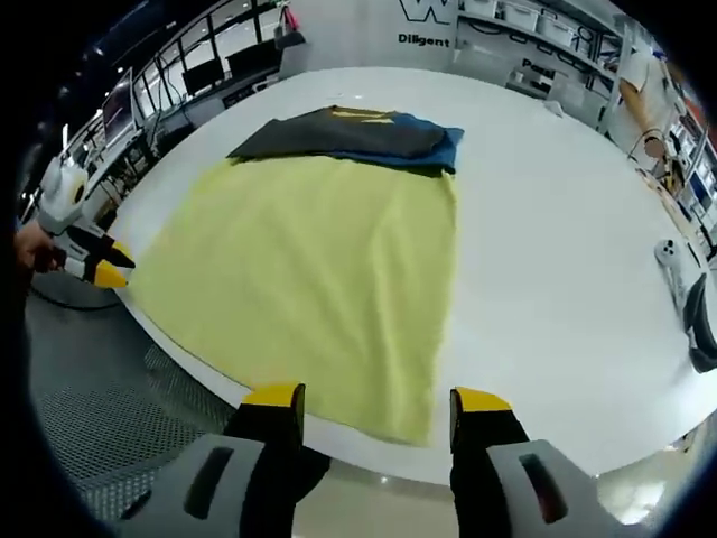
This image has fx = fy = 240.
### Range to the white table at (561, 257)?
175mm

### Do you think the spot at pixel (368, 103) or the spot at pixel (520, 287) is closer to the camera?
the spot at pixel (520, 287)

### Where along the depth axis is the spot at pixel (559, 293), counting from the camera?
156mm

